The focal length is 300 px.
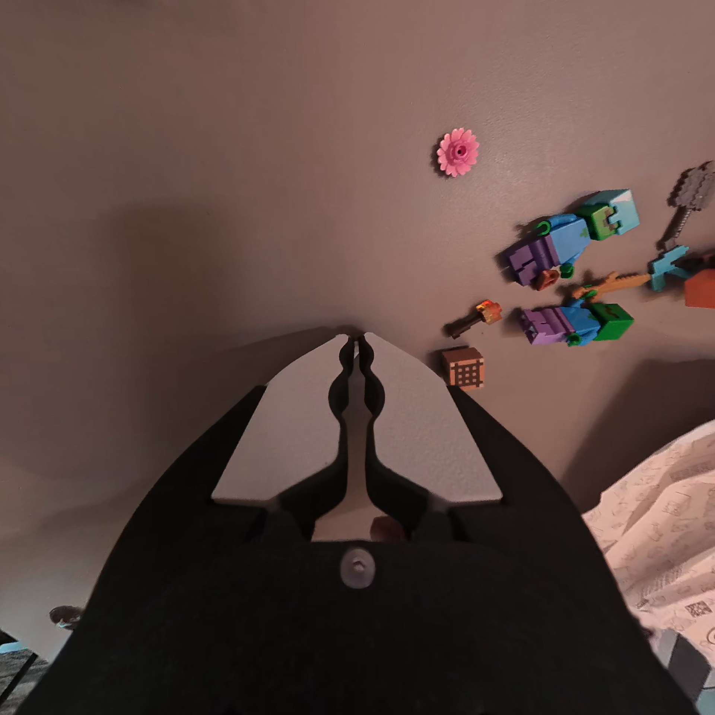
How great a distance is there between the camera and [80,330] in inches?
5.63

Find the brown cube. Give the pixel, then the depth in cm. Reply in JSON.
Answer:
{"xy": [464, 366], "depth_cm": 13.7}

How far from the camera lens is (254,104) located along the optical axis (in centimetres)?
10.9

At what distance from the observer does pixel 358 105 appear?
0.361ft

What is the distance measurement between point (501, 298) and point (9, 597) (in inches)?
15.80

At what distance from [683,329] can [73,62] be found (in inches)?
10.90

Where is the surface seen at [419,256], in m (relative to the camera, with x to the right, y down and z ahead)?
(0.027, -0.044, 0.132)

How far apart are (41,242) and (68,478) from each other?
138mm

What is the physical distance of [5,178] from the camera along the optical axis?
0.385 feet

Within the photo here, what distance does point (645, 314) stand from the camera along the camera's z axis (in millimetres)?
144

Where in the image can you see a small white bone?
[356, 349]

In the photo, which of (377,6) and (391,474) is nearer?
(391,474)

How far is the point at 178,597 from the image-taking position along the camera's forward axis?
0.046 metres

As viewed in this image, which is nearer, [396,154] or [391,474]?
[391,474]

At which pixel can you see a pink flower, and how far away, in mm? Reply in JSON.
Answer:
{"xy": [458, 152], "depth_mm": 113}

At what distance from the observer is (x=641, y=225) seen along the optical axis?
128 millimetres

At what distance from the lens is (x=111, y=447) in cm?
17.2

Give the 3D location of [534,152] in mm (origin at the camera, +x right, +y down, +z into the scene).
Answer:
(69, -80, 117)

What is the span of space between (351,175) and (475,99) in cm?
5.2

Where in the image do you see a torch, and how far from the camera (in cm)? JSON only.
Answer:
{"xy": [474, 318], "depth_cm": 13.9}

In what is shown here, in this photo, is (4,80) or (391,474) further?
(4,80)
